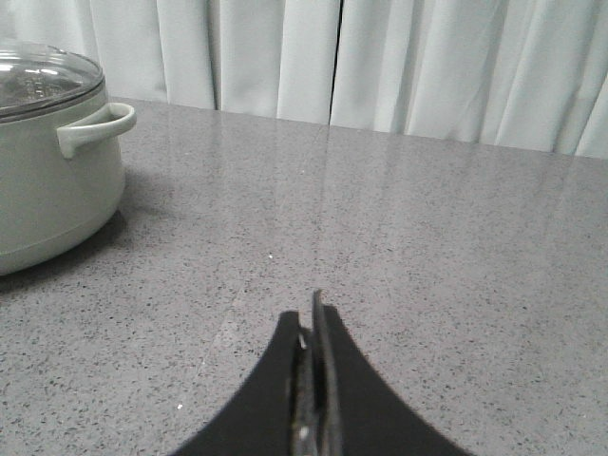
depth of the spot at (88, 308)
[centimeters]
Around 35.9 centimeters
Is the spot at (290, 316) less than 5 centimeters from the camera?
No
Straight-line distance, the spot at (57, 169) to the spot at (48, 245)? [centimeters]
Around 6.3 centimeters
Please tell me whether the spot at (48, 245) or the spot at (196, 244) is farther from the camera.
The spot at (196, 244)
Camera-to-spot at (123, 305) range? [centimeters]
Around 36.5 centimeters
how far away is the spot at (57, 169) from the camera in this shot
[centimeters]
Around 35.7 centimeters
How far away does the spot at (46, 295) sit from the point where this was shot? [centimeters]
Around 36.9 centimeters
